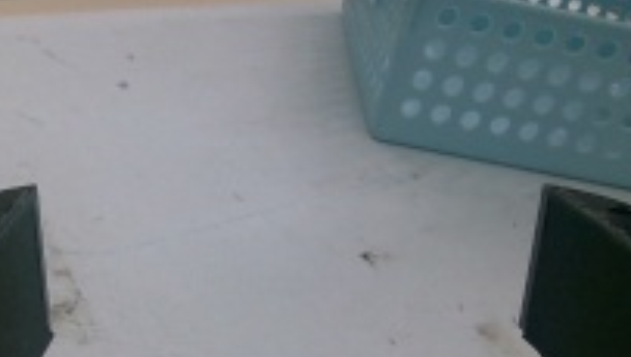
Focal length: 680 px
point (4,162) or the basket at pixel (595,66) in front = point (4,162)
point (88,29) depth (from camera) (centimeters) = 37.9
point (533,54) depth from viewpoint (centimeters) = 32.7
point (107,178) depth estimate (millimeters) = 265
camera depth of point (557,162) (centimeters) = 36.0
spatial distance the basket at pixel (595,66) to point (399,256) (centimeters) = 13.8
